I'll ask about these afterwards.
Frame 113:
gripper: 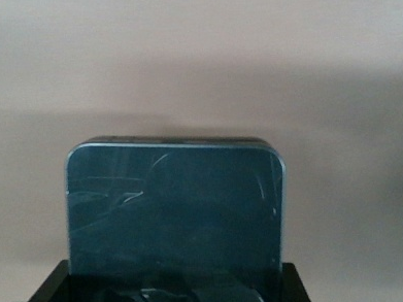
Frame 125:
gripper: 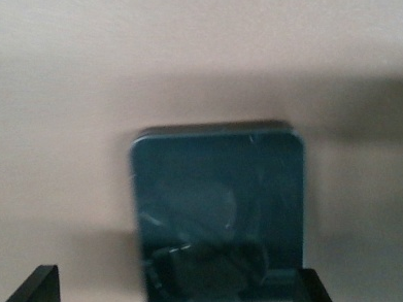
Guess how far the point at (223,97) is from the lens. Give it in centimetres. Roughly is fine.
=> 17
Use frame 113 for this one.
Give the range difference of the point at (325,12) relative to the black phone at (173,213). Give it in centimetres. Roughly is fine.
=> 5
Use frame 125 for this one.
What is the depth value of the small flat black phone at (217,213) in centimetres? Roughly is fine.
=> 18
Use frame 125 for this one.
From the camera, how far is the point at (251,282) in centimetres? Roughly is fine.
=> 19
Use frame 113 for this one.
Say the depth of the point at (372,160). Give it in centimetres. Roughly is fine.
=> 21
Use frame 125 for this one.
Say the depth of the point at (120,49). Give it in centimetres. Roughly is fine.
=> 17
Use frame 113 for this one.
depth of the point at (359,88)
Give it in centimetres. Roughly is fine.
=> 20
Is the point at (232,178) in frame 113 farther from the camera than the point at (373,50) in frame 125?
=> No
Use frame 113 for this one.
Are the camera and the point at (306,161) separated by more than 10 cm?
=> Yes
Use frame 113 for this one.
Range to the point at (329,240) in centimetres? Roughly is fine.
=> 23
